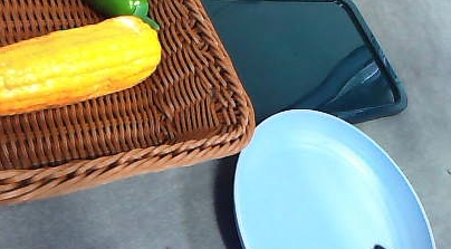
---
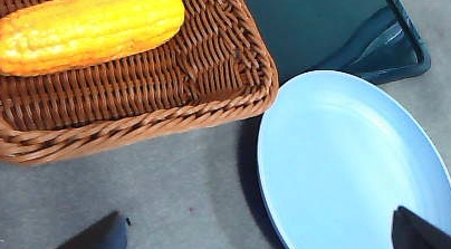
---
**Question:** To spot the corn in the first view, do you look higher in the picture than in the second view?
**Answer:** no

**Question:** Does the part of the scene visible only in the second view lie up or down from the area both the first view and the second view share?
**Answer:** down

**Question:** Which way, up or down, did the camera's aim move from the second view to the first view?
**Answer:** up

